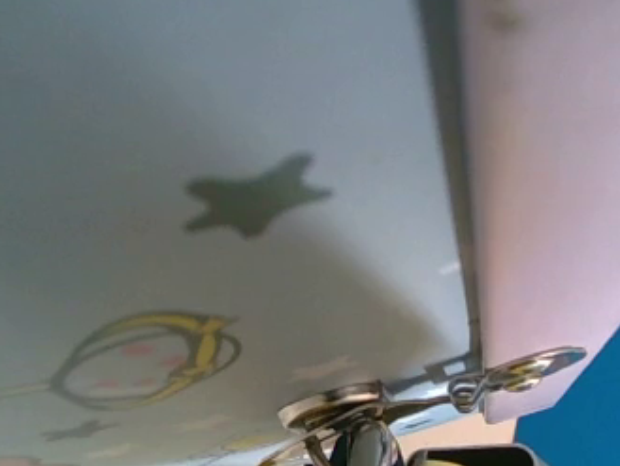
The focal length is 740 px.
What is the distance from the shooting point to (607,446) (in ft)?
2.053

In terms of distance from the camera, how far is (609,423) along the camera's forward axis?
0.630 m

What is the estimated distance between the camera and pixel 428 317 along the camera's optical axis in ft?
0.245

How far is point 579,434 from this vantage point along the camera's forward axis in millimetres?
634

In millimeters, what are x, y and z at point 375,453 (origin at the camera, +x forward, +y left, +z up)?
(79, -7, -24)

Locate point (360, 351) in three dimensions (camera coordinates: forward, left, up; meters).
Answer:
(0.079, -0.006, -0.013)

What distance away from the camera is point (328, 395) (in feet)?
0.290

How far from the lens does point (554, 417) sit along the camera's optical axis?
642 mm

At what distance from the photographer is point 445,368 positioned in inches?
3.53

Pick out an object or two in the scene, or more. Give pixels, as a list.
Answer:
- tin (34,70)

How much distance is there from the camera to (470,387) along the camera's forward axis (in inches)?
3.87
